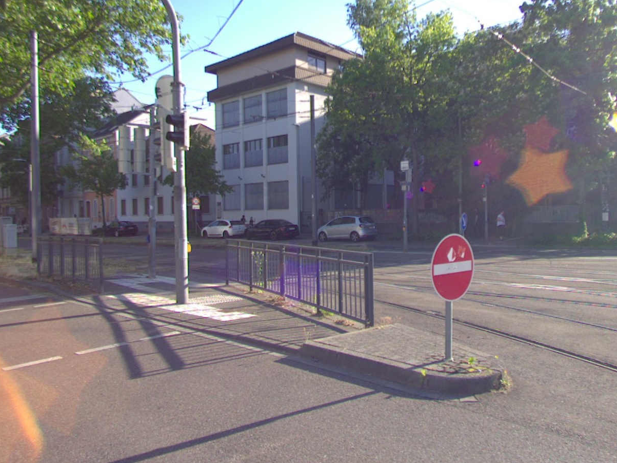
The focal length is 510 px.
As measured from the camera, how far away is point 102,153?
55.9 meters

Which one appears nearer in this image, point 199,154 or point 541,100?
point 541,100

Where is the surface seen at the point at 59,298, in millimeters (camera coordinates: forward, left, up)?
(10048, 4593, -1193)

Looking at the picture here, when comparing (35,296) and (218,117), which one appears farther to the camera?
(218,117)

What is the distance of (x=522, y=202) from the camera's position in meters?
28.2

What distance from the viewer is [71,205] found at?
242ft

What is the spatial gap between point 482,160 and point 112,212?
153 ft

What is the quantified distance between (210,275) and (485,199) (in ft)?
66.7

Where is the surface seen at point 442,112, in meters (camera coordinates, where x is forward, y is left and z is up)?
(25.70, -6.93, 5.95)

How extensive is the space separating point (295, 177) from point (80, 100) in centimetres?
1674

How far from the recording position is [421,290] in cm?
1018

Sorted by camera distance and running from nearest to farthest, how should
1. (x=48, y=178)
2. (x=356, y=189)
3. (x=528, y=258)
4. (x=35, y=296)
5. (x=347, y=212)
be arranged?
(x=35, y=296)
(x=528, y=258)
(x=347, y=212)
(x=356, y=189)
(x=48, y=178)

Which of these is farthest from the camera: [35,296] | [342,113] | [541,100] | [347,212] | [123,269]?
[347,212]

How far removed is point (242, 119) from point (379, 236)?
19.3 meters

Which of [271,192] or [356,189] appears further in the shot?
[356,189]

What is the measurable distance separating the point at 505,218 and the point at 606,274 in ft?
58.3

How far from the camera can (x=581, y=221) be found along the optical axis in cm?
2206

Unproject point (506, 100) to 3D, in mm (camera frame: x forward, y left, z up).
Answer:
(23846, -9622, 6143)

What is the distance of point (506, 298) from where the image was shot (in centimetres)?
890

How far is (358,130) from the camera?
2634 centimetres

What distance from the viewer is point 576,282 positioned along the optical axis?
34.8ft

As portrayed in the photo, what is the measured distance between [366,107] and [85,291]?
21994 mm

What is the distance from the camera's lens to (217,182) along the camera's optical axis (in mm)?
45146
